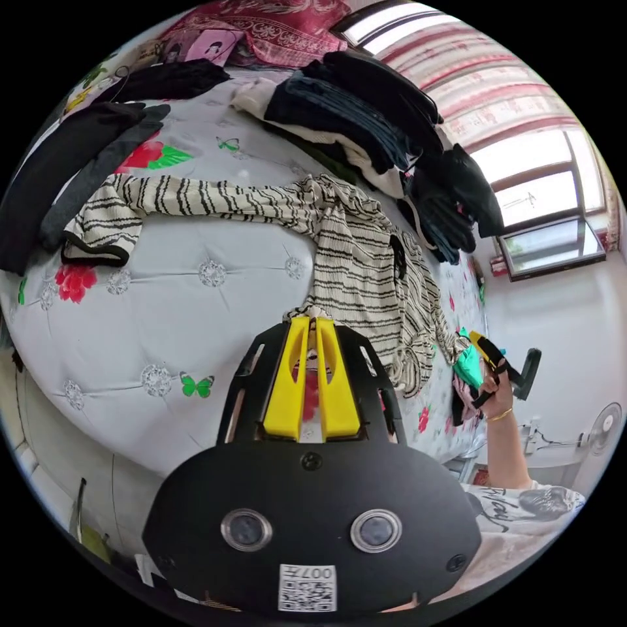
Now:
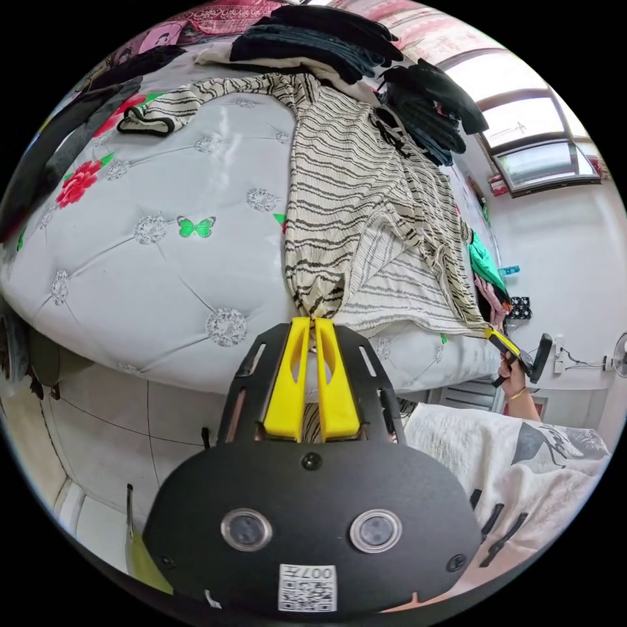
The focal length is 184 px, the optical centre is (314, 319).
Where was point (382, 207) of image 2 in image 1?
hidden
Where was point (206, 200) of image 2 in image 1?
[208, 359]
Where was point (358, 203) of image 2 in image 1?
hidden
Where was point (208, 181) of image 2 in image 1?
[210, 335]
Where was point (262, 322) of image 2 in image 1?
hidden
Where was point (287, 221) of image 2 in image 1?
hidden
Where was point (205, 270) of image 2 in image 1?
[207, 427]
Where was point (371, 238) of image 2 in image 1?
hidden
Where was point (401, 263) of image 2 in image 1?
hidden
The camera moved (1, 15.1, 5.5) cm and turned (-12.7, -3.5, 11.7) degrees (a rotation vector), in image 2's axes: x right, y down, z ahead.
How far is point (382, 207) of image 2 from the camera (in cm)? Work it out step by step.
In image 1: hidden, so can't triangulate
Depth by eye ≈ 27.1 cm
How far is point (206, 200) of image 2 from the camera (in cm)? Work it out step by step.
In image 1: (208, 359)
Lens distortion: too large to triangulate
Depth by eye ≈ 15.1 cm
